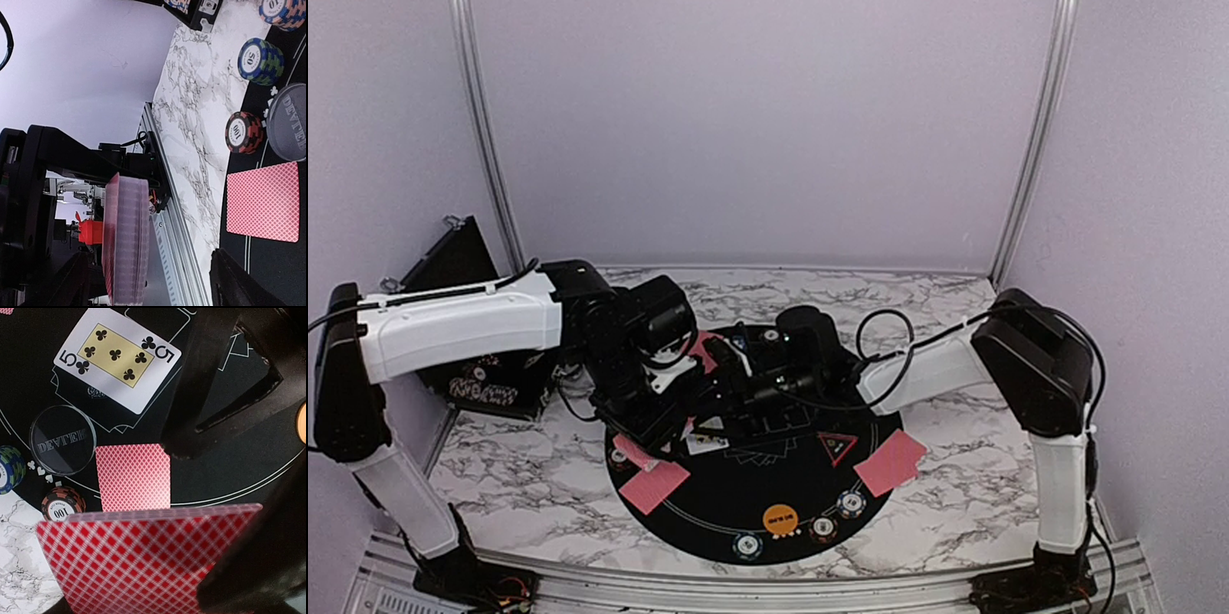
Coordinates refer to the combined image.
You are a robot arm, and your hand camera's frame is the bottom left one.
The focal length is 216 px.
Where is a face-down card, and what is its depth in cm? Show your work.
Position in the image: (132, 476)
Endpoints: (98, 479), (170, 475)
Apparent span = √((170 - 98)² + (479 - 475)²) = 72 px
True span ≈ 6.4 cm
Distance from the camera = focal length · true span / apparent span = 216 · 6.4 / 72 = 19.2 cm
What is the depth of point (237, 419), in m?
0.083
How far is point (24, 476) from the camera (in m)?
0.175
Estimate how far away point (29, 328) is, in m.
0.134
